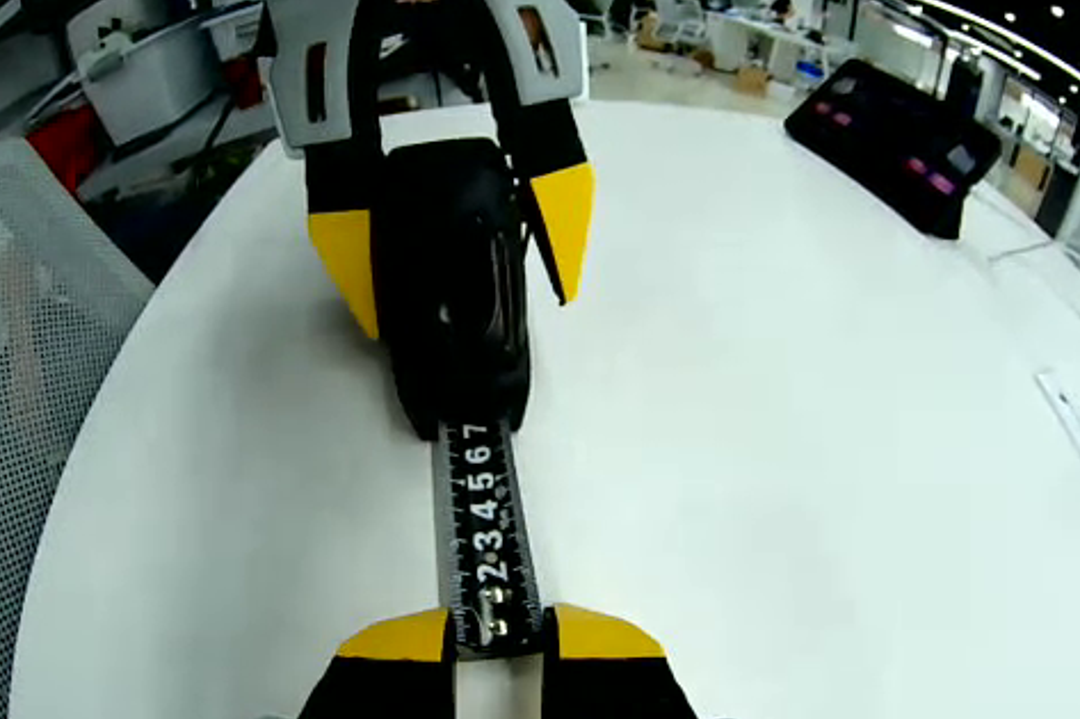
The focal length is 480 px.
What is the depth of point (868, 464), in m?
0.147
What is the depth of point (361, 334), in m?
0.215
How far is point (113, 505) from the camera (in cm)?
14.8
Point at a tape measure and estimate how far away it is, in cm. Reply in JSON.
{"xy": [487, 590], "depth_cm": 12.0}
